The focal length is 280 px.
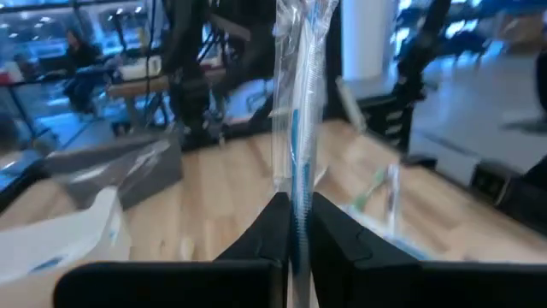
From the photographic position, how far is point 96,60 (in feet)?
11.260

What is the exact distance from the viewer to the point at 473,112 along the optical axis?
298.5 cm

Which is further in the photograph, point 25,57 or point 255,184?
point 25,57

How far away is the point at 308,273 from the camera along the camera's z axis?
0.089m

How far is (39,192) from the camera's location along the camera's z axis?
1.792 ft

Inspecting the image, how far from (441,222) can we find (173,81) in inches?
21.62

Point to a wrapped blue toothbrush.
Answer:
(299, 103)

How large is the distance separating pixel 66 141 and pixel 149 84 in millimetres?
2348

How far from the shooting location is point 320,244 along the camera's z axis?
78 mm

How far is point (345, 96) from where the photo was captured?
67.8cm

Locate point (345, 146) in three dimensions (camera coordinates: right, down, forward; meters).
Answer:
(0.146, -0.020, 0.573)

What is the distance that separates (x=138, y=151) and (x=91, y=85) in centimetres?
374.9

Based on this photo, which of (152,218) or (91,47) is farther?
(91,47)

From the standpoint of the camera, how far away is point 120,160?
497 mm

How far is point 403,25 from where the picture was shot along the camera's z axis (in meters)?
4.166

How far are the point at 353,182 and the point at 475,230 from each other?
0.172 metres

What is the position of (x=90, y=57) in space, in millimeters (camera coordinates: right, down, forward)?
(-2316, -1236, 3426)

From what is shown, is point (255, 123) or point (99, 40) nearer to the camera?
point (255, 123)
